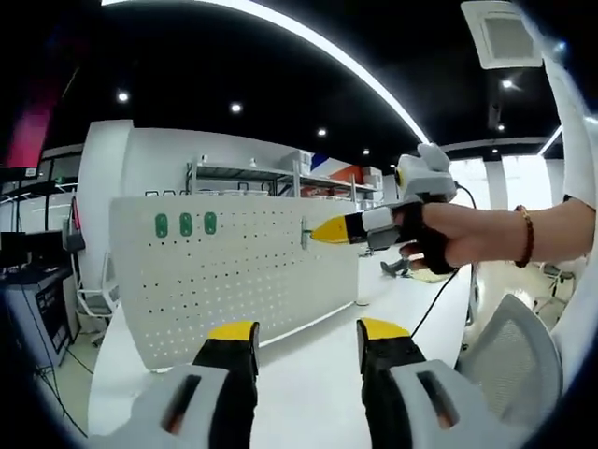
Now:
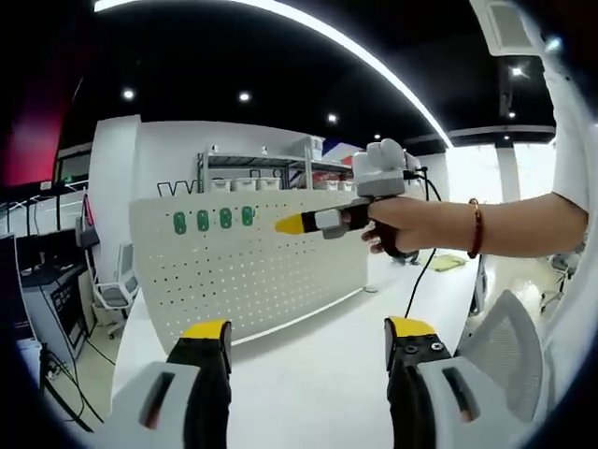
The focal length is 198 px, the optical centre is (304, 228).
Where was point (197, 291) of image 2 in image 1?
[178, 301]
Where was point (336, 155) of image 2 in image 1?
[325, 170]
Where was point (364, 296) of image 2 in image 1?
[356, 309]
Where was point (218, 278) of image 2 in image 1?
[200, 288]
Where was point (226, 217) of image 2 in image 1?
[212, 223]
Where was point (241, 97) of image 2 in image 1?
[233, 108]
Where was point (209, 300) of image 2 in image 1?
[191, 311]
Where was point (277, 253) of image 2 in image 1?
[265, 264]
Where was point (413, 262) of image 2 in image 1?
[404, 275]
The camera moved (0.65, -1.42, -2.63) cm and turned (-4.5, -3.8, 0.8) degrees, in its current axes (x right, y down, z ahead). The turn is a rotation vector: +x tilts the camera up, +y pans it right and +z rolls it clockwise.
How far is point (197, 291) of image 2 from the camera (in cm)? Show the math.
In image 1: (178, 301)
Lens distortion: too large to triangulate
Estimated depth ≈ 37.0 cm
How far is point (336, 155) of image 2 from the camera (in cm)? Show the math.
In image 1: (325, 170)
Lens distortion: small
Corrected for the turn = (325, 170) rotated by (4.5, 3.8, -0.8) degrees = (338, 152)
Parallax in y = 152 - 155 = -3 px, too small to triangulate
Estimated depth ≈ 414.7 cm
